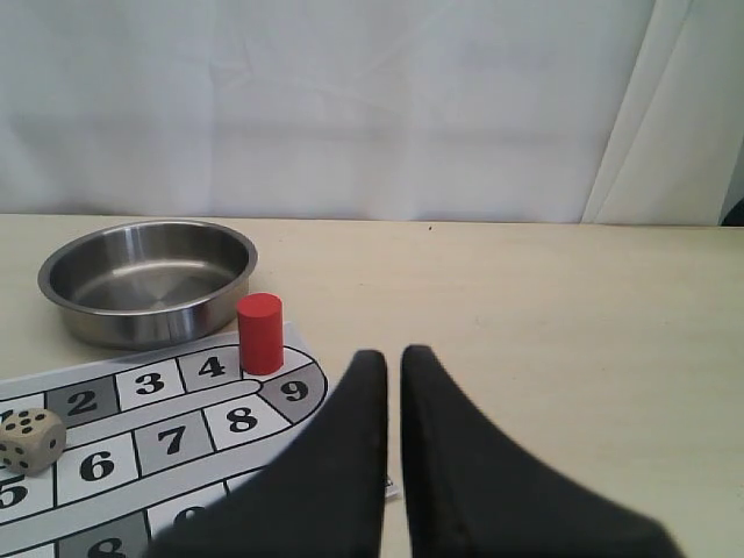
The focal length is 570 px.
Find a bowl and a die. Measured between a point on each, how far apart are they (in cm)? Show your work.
Bowl: pixel (143, 285), depth ≈ 55.7 cm
Die: pixel (31, 435), depth ≈ 34.6 cm
Difference in the image plane ≈ 8.1 cm
Depth difference = 55.7 - 34.6 = 21.1 cm
Straight-line distance = √(difference in the image plane² + depth difference²) = √(8.1² + 21.1²) = 22.6 cm
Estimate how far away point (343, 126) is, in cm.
68.1
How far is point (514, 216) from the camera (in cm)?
74.9
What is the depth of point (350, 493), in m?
0.065
